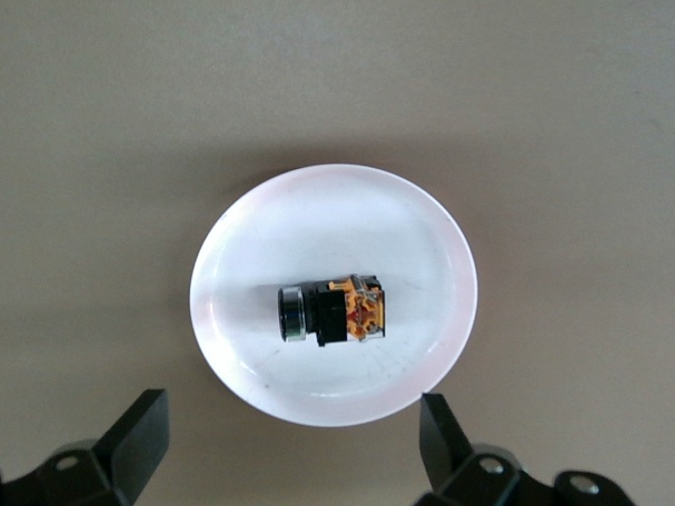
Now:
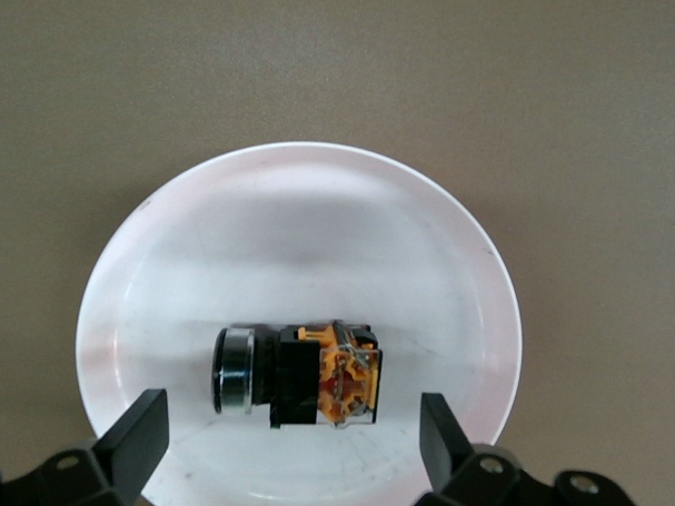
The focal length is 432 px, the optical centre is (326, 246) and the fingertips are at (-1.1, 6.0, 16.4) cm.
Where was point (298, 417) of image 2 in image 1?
[336, 338]
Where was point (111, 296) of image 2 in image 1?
[206, 275]
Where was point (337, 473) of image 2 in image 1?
[365, 375]
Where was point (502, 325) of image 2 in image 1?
[463, 265]
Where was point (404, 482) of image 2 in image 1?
[410, 376]
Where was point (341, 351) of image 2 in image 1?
[358, 294]
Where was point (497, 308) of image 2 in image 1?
[459, 255]
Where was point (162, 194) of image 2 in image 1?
[233, 208]
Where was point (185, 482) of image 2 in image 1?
[265, 390]
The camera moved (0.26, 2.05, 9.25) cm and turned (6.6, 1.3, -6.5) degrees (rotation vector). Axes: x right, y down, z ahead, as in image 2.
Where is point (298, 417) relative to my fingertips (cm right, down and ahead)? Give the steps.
Match in image 1: (336, 338)
Lens distortion: small
Without the rotation = (336, 338) rotated by (-6.6, -1.3, 6.5) degrees = (313, 391)
Parallax in y = 391 - 417 = -26 px
Pixels from centre = 391 - 246 = 145 px
Depth = (focal length * move down - pixels from centre * move ahead) / parallax = (432 * 2.05 - 145 * 9.25) / (-26) = (885.6 - 1341.25) / (-26) = -455.65 / (-26) = 17.5 cm
Right of the camera = (x - centre x) * depth / focal length = (298 - 326) * 17.5 / 432 = -1.1 cm
Down from the camera = (y - centre y) * depth / focal length = (417 - 246) * 17.5 / 432 = 6.9 cm
From the fingertips = (right, down, depth) - fingertips = (-1.1, 6.9, 17.5) - (-1.1, 6.0, 16.4) = (0.0, 0.9, 1.1) cm
Between the fingers? maybe
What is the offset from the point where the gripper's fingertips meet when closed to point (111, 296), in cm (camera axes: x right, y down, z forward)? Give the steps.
Match in image 1: (206, 275)
Lens distortion: small
Without the rotation = (206, 275) rotated by (-6.6, -1.3, 6.5) degrees = (188, 311)
Parallax in x = 188 - 111 = 77 px
Pixels from centre = 188 - 326 = -138 px
Depth = (focal length * move right - pixels from centre * move ahead) / parallax = (432 * 0.26 - (-138) * 9.25) / 77 = (112.32 - (-1276.5)) / 77 = 1388.82 / 77 = 18.0 cm
Right of the camera = (x - centre x) * depth / focal length = (111 - 326) * 18.0 / 432 = -9.0 cm
Down from the camera = (y - centre y) * depth / focal length = (296 - 246) * 18.0 / 432 = 2.1 cm
From the fingertips = (right, down, depth) - fingertips = (-9.0, 2.1, 18.0) - (-1.1, 6.0, 16.4) = (-7.9, -3.9, 1.6) cm
Between the fingers? no
